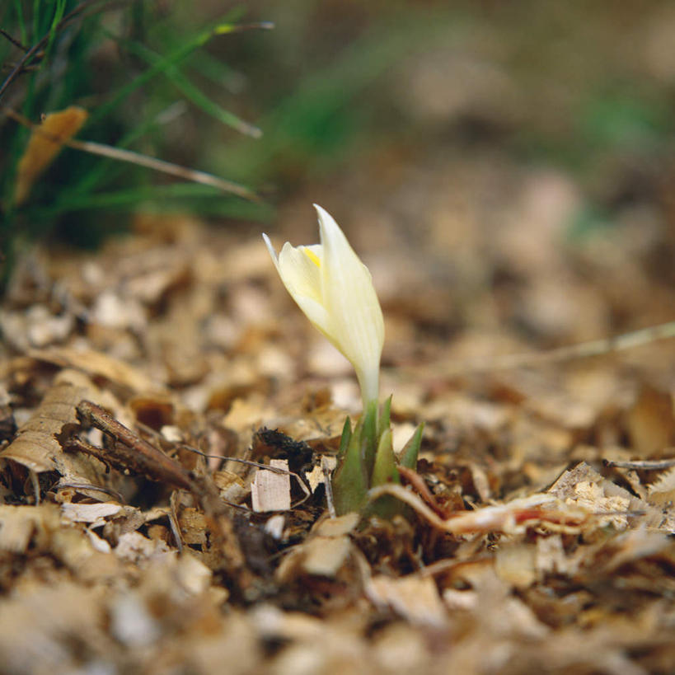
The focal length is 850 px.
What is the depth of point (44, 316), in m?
0.263
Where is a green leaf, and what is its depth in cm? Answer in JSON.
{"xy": [350, 477], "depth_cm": 19.1}
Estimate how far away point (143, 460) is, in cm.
19.7
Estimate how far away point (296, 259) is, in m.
0.191
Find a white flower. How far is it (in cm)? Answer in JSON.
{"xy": [337, 297], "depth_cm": 18.6}
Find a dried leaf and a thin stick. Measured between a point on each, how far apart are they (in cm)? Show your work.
Dried leaf: pixel (46, 147), depth ≈ 24.9 cm
Thin stick: pixel (140, 160), depth ≈ 24.7 cm
Offset across the image ≈ 2.8 cm
Depth offset = 24.9 − 24.7 = 0.2 cm
Total distance = √(offset across the image² + depth offset²) = √(2.8² + 0.2²) = 2.8 cm
